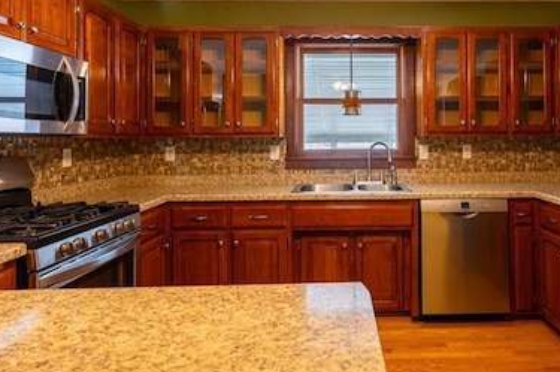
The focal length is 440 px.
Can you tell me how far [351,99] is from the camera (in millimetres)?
3326

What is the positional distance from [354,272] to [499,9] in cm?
236

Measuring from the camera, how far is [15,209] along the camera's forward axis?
8.13 feet

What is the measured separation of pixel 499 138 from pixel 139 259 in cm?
271

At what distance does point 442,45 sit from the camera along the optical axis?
10.1 ft

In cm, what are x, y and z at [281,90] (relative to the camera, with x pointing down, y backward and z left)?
(-72, -325, -2)

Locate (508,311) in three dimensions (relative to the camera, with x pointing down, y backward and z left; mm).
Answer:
(839, -2841, -1539)

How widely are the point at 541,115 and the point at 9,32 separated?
3.28 metres

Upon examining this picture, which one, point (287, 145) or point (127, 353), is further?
point (287, 145)

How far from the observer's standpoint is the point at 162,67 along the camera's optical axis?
3371 mm

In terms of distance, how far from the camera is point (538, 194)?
104 inches

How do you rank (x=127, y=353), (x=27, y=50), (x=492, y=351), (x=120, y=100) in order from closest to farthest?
(x=127, y=353) → (x=27, y=50) → (x=492, y=351) → (x=120, y=100)

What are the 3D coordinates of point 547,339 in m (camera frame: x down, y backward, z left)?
(0.94, -2.58, -1.65)

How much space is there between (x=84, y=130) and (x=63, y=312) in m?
1.75

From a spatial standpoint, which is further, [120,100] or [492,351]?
[120,100]

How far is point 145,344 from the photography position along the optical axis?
82cm

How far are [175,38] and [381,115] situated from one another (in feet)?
5.57

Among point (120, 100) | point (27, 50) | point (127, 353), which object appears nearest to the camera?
point (127, 353)

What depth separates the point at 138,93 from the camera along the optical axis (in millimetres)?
3299

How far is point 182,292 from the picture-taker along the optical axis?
1.10 m

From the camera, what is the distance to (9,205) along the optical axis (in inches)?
101

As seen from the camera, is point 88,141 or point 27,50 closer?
point 27,50

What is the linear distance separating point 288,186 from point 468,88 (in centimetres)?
156
